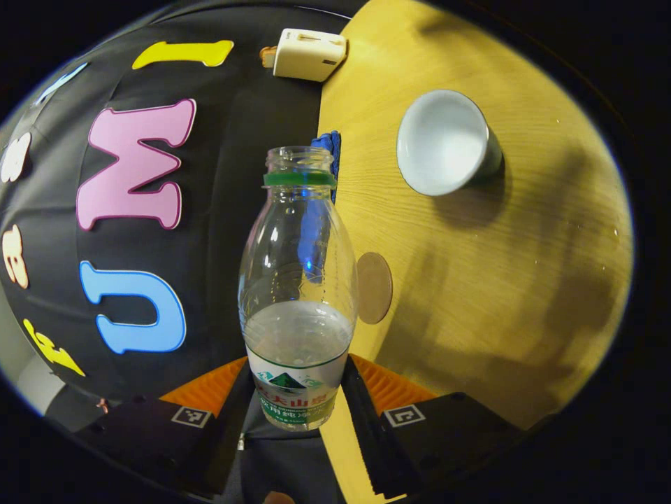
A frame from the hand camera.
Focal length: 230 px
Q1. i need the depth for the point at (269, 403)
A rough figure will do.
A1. 11 centimetres

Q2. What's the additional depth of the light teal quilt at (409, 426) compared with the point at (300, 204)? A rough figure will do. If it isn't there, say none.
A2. none

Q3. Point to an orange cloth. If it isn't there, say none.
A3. none

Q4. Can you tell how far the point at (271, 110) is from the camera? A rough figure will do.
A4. 44 centimetres

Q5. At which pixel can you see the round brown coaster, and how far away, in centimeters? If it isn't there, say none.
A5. (374, 288), 26 centimetres

